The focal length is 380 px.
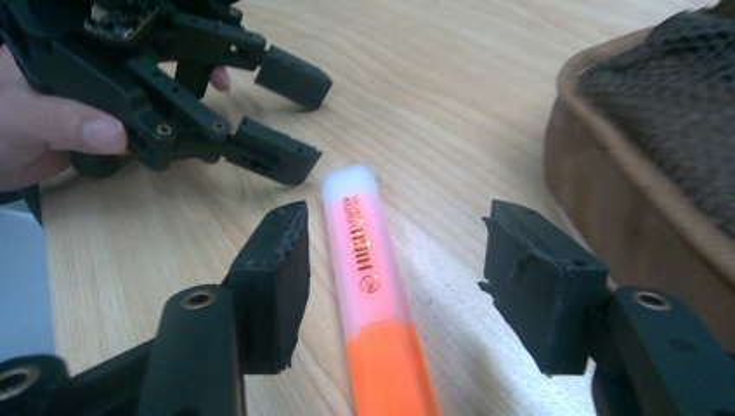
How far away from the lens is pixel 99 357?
0.505 ft

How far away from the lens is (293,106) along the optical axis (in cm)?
24.2

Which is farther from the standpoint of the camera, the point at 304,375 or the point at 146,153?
the point at 146,153

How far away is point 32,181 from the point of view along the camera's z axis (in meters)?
0.202

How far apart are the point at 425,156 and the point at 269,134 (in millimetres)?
77

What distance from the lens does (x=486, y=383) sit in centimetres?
12.1

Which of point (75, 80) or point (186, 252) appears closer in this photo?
point (75, 80)

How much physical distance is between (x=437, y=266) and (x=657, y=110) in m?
0.090

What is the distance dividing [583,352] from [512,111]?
0.153 metres

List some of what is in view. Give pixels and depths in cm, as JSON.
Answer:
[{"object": "highlighter", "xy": [373, 286], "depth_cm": 13.5}]

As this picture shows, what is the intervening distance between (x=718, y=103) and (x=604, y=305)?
87 millimetres

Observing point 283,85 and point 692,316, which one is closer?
point 692,316

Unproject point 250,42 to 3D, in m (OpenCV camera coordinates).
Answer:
(-0.063, -0.089, 0.203)

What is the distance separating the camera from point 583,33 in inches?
9.11

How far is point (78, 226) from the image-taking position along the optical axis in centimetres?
20.9

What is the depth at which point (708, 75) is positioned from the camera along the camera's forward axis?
11.7 cm

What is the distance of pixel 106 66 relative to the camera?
0.149 metres

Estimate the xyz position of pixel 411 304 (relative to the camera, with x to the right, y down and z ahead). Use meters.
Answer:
(0.017, 0.037, 0.143)
